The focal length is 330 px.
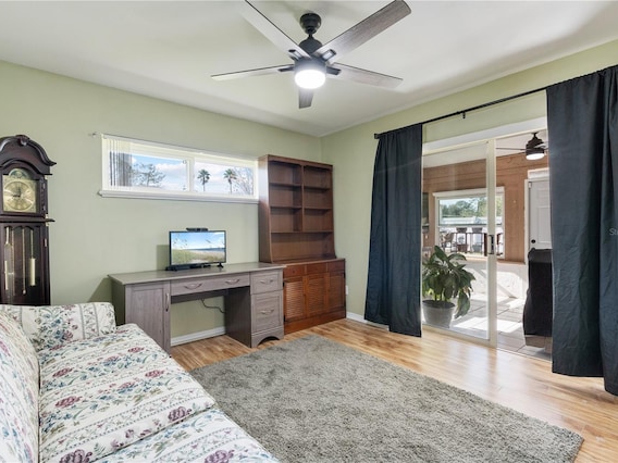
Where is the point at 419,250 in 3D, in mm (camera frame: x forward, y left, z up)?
(3572, -1193, -206)

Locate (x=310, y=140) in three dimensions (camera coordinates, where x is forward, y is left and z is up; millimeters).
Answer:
(4752, -17, 1326)

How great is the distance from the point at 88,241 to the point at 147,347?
152 centimetres

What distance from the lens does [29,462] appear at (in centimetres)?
99

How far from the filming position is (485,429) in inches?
77.2

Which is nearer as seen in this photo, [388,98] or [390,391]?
[390,391]

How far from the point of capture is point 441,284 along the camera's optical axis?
3.65 m

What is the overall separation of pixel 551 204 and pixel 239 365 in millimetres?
2920

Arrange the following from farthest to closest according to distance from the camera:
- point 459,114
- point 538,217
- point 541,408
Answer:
1. point 538,217
2. point 459,114
3. point 541,408

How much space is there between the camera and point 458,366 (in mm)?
2858

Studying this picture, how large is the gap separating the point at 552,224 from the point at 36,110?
4343mm

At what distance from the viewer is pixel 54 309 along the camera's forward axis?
2.16 metres

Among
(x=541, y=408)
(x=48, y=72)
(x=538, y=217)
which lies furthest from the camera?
(x=538, y=217)

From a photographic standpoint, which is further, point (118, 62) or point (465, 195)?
point (465, 195)

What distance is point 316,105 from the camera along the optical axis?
363 centimetres

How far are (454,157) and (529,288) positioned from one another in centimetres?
151

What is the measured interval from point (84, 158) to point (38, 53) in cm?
84

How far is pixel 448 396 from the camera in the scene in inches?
92.3

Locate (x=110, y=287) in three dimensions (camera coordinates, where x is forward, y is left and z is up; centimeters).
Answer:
(300, 187, -52)

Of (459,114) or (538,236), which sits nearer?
(459,114)

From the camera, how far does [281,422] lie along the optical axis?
2037 mm

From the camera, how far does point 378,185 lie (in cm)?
393

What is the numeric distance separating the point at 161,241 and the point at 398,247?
256 centimetres
